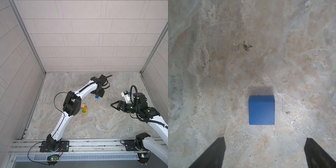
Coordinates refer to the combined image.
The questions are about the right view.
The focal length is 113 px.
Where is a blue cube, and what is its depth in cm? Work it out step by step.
Position in the image: (261, 110)
Endpoints: (248, 110), (274, 110)
Size in pixels = 274 - 248 = 26 px
True size ≈ 3.0 cm
Distance = focal length × true size / size in pixels = 113 × 3.0 / 26 = 13.0 cm
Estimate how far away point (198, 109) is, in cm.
14.6
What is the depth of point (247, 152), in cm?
16.0
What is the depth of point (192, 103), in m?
0.14
